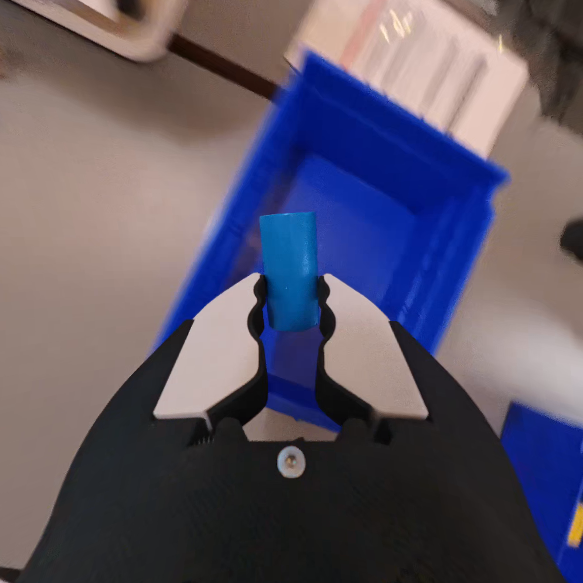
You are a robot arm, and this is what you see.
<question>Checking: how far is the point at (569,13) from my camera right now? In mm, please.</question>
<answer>1154 mm</answer>
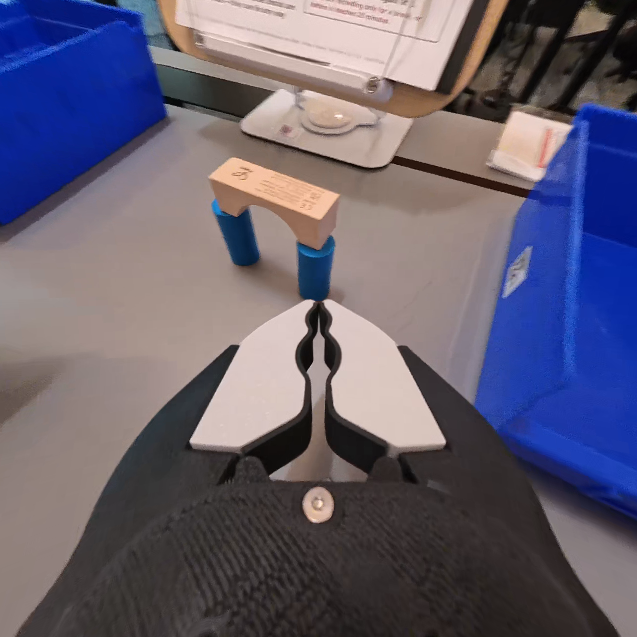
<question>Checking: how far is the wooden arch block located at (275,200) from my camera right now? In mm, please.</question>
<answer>180 mm</answer>
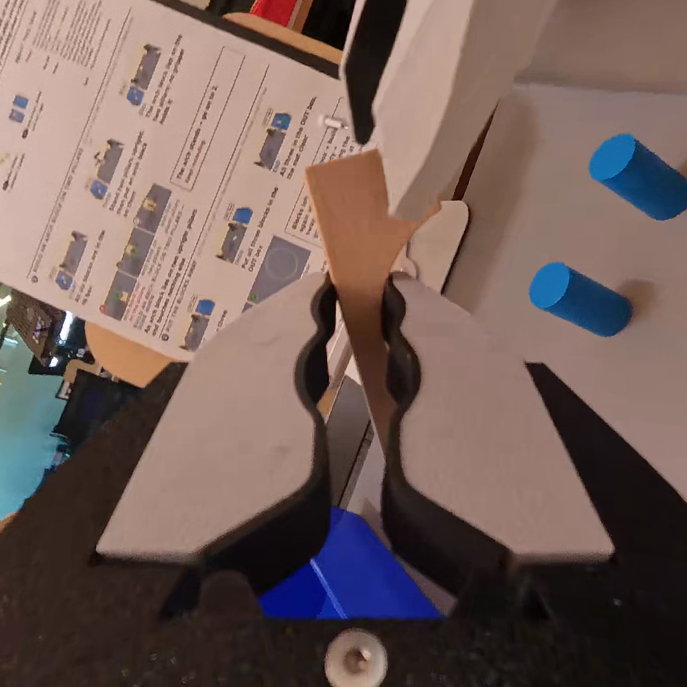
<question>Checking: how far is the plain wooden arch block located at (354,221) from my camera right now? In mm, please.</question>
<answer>115 mm</answer>
